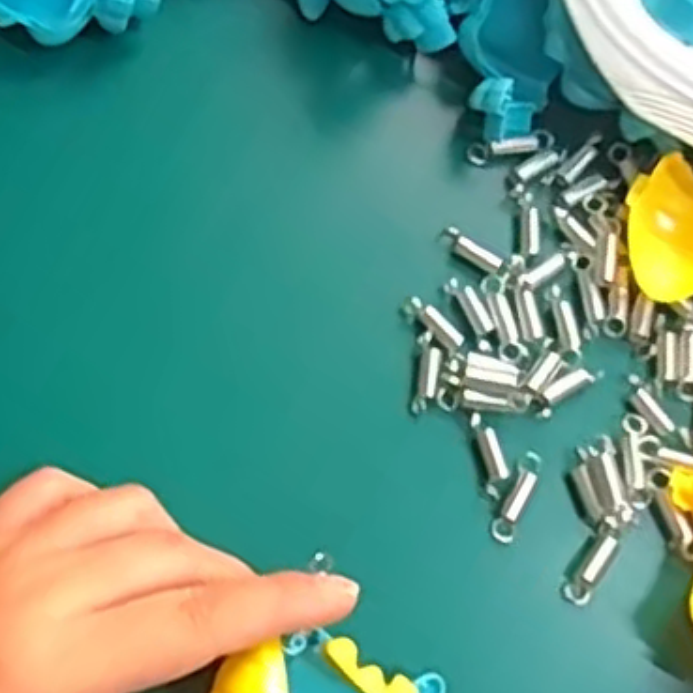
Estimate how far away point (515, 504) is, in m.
0.329
